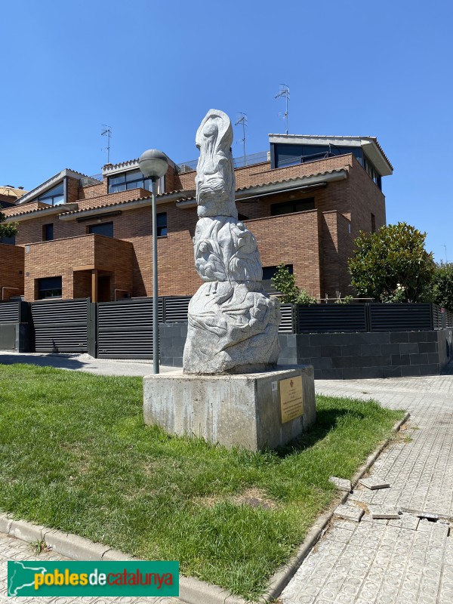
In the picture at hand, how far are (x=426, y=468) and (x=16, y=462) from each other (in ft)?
12.8

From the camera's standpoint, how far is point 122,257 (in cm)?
1994

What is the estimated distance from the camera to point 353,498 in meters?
3.62

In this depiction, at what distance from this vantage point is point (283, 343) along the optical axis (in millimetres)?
10977

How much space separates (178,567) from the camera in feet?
8.25

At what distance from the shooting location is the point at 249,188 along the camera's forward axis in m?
17.3

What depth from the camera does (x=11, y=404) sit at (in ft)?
19.0

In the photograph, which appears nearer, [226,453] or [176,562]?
[176,562]

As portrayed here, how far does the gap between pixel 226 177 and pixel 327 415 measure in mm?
3458

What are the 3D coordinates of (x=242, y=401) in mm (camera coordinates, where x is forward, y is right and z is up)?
(4359, 160, -981)

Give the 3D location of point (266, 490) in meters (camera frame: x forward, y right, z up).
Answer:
(3.55, 0.32, -1.51)

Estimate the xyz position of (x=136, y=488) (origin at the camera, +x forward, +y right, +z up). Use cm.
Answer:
(353, -72, -149)

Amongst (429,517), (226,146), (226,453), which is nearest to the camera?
(429,517)

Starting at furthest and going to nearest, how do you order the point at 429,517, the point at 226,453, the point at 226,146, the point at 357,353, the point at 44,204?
the point at 44,204 > the point at 357,353 > the point at 226,146 > the point at 226,453 > the point at 429,517

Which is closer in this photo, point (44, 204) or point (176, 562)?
point (176, 562)

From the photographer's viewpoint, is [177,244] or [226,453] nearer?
[226,453]

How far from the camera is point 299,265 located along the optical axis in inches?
594

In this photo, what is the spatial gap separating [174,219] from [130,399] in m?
14.0

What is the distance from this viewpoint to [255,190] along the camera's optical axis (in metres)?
17.3

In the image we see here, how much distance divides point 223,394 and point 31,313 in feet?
45.8

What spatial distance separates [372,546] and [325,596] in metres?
0.66

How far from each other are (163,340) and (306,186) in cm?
815

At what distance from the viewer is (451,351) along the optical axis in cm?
1558
